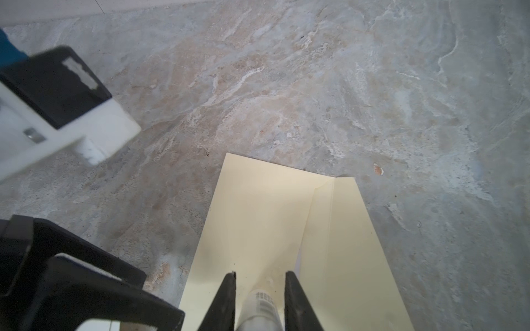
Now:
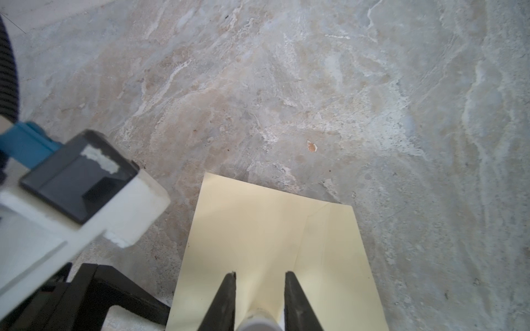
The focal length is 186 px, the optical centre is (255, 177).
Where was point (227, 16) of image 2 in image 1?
[302, 37]
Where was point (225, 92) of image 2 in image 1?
[295, 103]
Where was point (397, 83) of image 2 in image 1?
[466, 129]
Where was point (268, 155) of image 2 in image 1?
[334, 169]
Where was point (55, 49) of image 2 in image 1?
[134, 32]
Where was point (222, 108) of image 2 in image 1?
[291, 116]
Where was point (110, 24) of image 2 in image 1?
[190, 22]
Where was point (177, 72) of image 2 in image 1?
[249, 75]
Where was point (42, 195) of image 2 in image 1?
moved
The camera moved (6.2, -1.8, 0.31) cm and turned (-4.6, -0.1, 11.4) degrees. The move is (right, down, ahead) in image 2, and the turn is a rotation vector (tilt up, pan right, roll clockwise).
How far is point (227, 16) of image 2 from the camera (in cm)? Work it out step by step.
In image 1: (302, 37)
Lens distortion: small, but non-square pixels can throw off triangulation
Estimated depth ≈ 24.0 cm
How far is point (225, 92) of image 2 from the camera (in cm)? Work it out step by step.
In image 1: (295, 103)
Lens distortion: small
With the camera's turn undone = (295, 103) rotated by (4.6, 0.1, -11.4) degrees = (279, 78)
Parallax in x = 279 − 225 = 54 px
Pixels from centre = 279 − 255 = 24 px
Depth = (focal length × move right − pixels from centre × move ahead) ÷ parallax = (186 × 6.2 − 24 × 0.31) ÷ 54 = (1153.2 − 7.44) ÷ 54 = 1145.76 ÷ 54 = 21.2 cm
